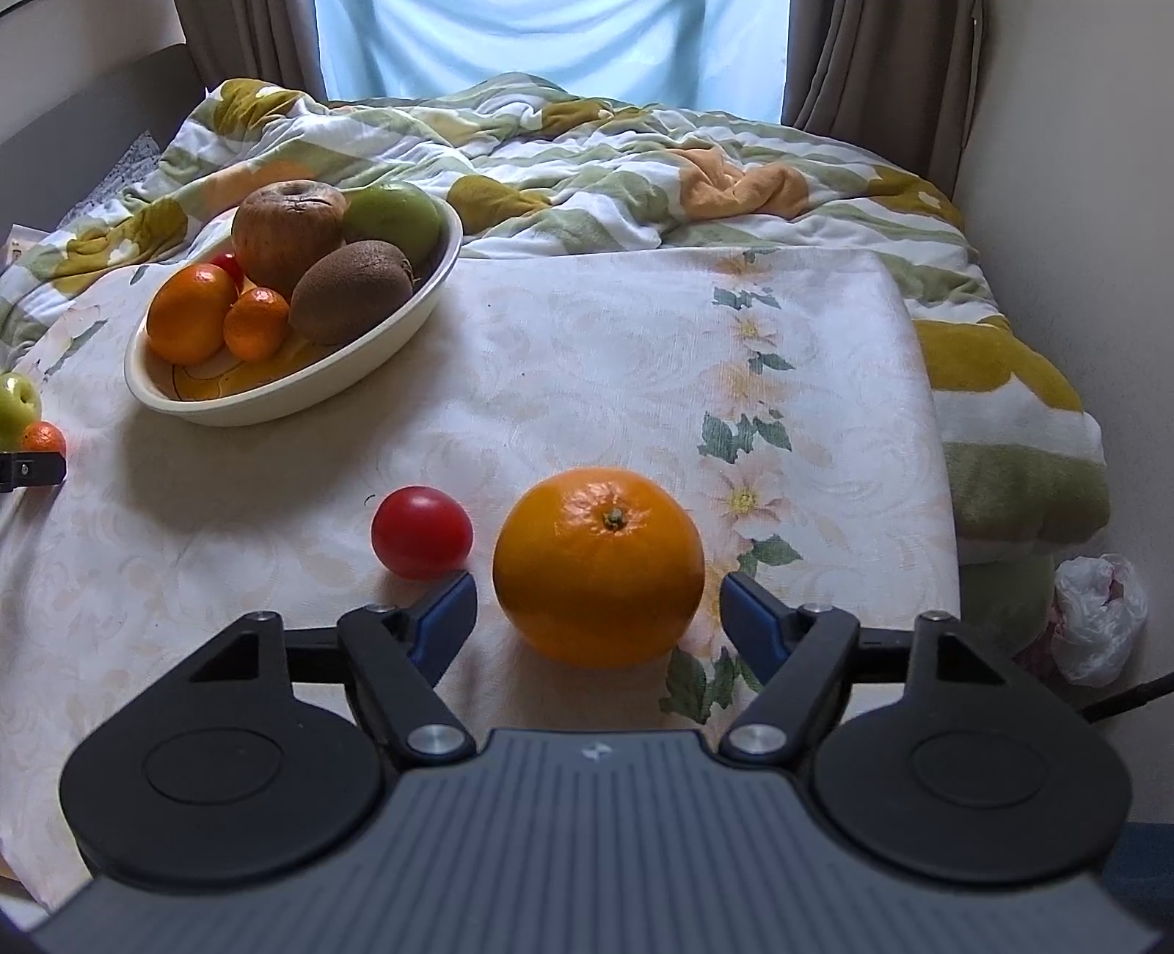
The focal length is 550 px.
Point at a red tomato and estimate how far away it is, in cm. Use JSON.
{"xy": [422, 534], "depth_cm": 15.9}
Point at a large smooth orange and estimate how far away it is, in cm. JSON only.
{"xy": [596, 558], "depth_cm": 11.5}
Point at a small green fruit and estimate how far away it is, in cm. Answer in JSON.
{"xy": [397, 213], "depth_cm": 24.2}
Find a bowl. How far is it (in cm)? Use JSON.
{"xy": [295, 392], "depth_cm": 19.1}
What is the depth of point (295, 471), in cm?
19.9
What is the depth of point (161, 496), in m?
0.190
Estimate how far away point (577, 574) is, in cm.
11.4
